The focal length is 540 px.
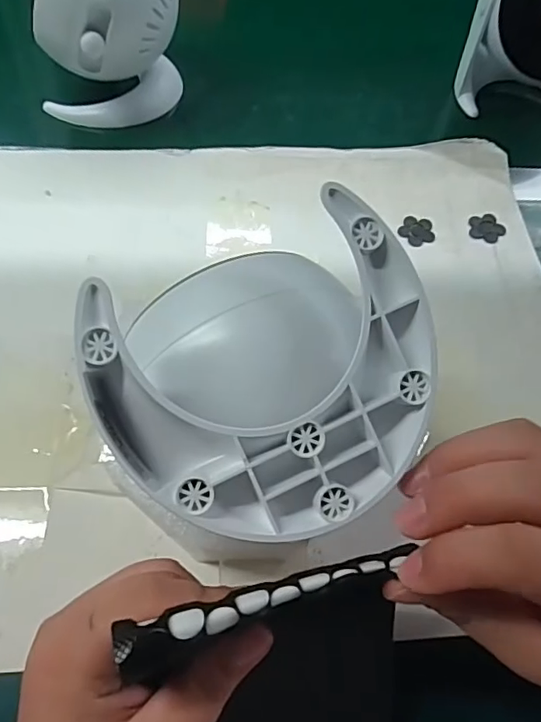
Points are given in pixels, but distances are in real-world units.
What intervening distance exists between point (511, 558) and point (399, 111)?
42.7 cm

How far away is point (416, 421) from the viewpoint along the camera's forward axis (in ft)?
0.603

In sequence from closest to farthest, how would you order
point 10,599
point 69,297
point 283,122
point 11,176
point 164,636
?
point 164,636 < point 10,599 < point 69,297 < point 11,176 < point 283,122

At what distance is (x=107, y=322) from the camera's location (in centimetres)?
17.2

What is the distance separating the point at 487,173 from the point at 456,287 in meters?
0.115

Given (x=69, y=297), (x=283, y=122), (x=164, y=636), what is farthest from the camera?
(x=283, y=122)

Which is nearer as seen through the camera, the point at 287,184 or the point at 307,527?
the point at 307,527

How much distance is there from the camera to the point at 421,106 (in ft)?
1.603

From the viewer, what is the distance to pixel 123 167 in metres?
0.408

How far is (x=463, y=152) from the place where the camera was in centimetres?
42.6

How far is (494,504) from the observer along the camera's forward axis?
6.13 inches

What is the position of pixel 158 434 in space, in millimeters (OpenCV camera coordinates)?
(-38, 25, 181)

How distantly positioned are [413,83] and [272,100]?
0.146 metres

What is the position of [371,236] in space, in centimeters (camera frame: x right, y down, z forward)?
(3.5, -4.3, 18.7)

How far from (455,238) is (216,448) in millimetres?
285

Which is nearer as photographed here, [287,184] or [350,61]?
[287,184]

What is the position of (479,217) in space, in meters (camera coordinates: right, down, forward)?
(0.155, -0.106, 0.399)

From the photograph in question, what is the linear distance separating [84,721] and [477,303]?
318mm

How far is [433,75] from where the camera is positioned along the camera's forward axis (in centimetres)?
50.3

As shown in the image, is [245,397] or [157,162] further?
[157,162]

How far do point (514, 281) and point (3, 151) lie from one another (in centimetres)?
37.9

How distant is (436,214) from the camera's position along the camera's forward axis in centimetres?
40.2

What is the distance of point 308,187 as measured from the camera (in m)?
0.403
